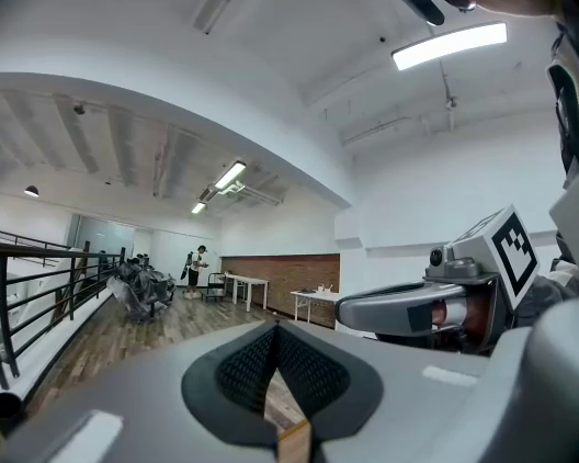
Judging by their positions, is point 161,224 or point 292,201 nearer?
point 292,201

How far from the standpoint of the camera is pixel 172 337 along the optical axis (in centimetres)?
168.5

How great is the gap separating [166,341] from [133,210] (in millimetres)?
4992

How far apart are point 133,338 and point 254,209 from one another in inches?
169.66

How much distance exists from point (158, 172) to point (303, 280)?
15.071 ft

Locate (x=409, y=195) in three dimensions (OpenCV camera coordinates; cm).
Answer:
(171.7, -52.3, 209.9)

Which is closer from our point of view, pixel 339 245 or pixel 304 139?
pixel 304 139

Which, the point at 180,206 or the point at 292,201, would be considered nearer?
the point at 292,201

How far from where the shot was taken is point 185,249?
5.194 meters

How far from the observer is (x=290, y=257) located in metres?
3.721

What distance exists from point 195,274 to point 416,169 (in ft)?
17.488

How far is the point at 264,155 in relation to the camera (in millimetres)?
1475

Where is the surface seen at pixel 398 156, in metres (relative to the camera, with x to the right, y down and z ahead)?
(1.724, -1.192, 2.276)

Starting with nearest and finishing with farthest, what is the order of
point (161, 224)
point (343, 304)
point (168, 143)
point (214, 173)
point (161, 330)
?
point (343, 304), point (161, 330), point (168, 143), point (214, 173), point (161, 224)

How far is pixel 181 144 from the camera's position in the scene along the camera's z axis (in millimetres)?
2821

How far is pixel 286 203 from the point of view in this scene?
13.255ft

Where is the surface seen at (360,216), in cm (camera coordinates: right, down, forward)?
(110.0, -23.6, 249.3)

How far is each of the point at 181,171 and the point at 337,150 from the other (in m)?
3.834

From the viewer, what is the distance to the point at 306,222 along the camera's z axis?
11.463 ft

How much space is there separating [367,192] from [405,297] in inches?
110.55

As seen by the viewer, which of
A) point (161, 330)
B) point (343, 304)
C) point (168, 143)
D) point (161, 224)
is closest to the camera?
point (343, 304)

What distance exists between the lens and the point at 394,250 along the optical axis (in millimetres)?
2243

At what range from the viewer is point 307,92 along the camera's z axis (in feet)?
6.294
